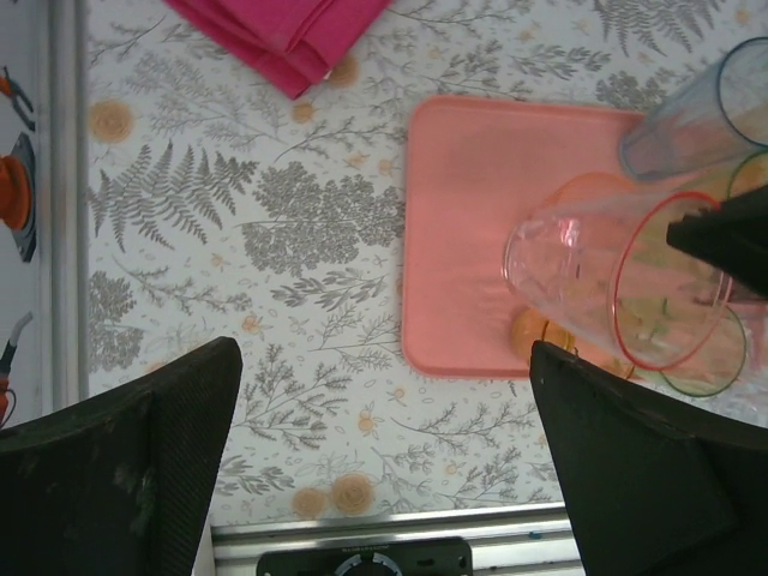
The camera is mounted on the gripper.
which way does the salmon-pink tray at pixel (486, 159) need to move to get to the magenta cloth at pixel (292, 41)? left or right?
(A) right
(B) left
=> (B) left
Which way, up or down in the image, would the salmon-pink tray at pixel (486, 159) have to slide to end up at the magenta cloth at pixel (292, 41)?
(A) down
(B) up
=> (B) up
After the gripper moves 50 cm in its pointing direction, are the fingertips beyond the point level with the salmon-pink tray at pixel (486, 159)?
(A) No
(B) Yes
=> (B) Yes
